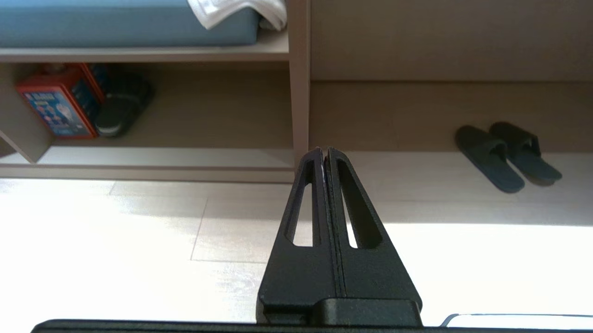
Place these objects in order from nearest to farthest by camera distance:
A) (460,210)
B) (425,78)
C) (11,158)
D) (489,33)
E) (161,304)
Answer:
(161,304) < (460,210) < (11,158) < (489,33) < (425,78)

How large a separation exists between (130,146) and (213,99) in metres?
0.312

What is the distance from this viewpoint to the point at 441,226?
82.1cm

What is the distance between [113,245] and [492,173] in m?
1.105

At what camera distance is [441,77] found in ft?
3.926

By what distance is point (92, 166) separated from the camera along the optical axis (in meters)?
0.903

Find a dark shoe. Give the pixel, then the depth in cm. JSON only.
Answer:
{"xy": [123, 109], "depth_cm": 96.2}

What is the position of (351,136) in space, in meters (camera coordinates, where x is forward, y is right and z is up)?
(1.039, 0.182, 0.112)

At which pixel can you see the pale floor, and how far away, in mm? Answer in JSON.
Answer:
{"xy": [138, 231], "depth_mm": 838}

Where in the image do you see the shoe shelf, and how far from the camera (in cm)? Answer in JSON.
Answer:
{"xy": [185, 116], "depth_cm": 101.8}

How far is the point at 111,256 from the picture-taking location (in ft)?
2.609

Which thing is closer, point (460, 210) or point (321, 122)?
point (460, 210)

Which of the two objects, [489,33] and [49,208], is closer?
[49,208]

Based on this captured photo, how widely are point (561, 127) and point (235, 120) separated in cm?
111.0

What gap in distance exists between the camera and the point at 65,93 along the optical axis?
84.1cm

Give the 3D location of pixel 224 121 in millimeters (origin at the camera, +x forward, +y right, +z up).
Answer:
(997, -242, 158)

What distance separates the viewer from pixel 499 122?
3.384 feet

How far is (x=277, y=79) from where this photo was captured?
1125 millimetres

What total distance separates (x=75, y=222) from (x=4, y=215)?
0.225m

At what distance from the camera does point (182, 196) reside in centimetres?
90.6
